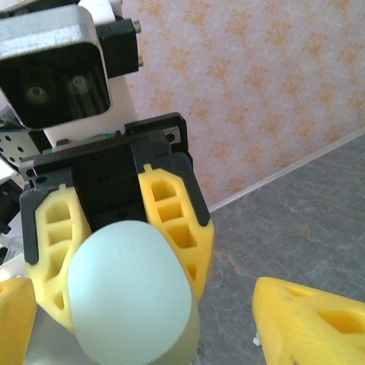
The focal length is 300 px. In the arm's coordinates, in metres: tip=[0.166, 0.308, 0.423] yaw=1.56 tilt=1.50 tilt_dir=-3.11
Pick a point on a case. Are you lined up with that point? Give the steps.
Case: pixel (128, 296)
Going straight down, the gripper lands at: (145, 293)
Gap right in the picture ≈ -0.005 m
Gap up in the picture ≈ -0.001 m
Picture right, in the arm's axes = (cos(yaw), sin(yaw)) = (cos(1.56), sin(1.56)) = (0.011, 1.000)
Picture up, in the arm's axes = (-sin(yaw), cos(yaw)) = (-1.000, 0.011)
Move = gap right × picture right + gap up × picture up = -0.005 × (0.011, 1.000) + (-0.001) × (-1.000, 0.011) = (0.001, -0.005) m
Target = tip + move = (0.166, 0.308) + (0.001, -0.005) = (0.167, 0.303) m
Distance to move = √(0.001² + (-0.005)²) = 0.005 m
Lined up (within 0.02 m)? 0.005 < 0.02, so yes
